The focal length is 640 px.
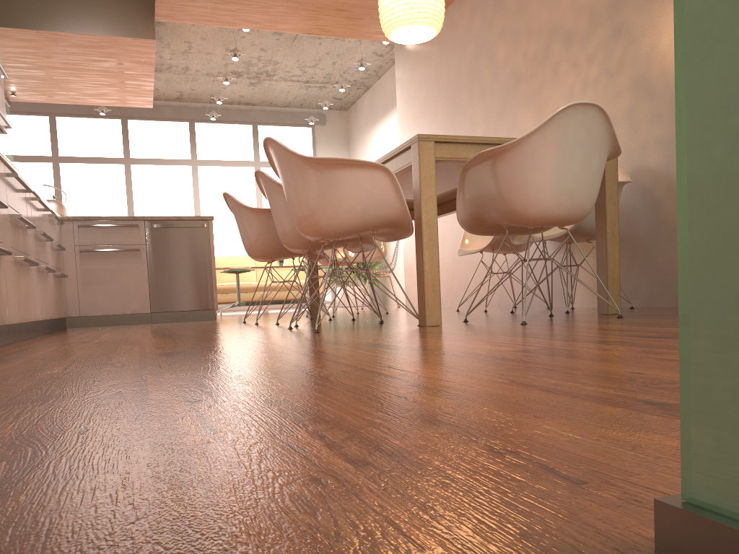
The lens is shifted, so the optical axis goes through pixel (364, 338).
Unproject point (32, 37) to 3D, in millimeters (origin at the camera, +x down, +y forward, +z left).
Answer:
(-2722, 5757, 2999)

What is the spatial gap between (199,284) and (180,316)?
1.04 feet

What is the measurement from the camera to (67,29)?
5682 millimetres

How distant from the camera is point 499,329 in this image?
2.31 metres

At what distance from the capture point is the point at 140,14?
587 cm

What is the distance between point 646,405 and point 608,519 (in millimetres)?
397

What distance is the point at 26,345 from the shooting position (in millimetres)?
2723

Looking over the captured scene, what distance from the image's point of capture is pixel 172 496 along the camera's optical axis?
47 centimetres

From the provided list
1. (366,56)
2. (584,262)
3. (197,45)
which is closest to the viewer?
(584,262)

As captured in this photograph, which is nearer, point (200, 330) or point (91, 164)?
point (200, 330)

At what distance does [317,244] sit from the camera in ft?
11.3

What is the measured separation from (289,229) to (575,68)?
237 cm

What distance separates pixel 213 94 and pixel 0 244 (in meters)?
7.86

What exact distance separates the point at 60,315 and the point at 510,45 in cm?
403

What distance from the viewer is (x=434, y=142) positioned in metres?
2.69

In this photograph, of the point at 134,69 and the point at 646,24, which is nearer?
the point at 646,24

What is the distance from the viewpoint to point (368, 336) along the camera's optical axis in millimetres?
2250

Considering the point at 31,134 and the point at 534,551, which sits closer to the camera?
the point at 534,551

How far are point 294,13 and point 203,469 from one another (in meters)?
6.23

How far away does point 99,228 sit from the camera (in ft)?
17.0

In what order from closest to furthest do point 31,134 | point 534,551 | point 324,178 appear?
point 534,551, point 324,178, point 31,134

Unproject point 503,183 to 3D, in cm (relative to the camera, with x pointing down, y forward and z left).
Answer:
(-65, 265, -58)

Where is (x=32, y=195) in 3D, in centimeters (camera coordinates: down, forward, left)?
(-85, 380, 199)
